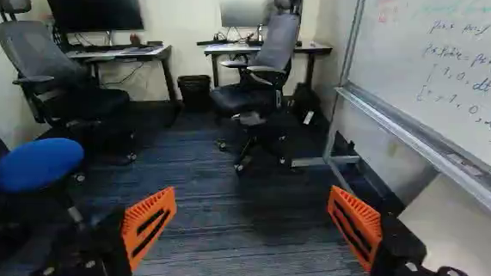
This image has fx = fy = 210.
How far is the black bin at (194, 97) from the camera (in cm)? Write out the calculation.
Real size ≈ 40.3 cm
Edges: (194, 76), (195, 110)
Size in the image = √((195 − 194)² + (110 − 76)²) = 34 px
Depth = focal length × real size / size in the image = 210 × 40.3 / 34 = 248.9 cm
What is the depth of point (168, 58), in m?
2.37
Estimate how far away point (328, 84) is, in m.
2.10
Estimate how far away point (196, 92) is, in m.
2.42
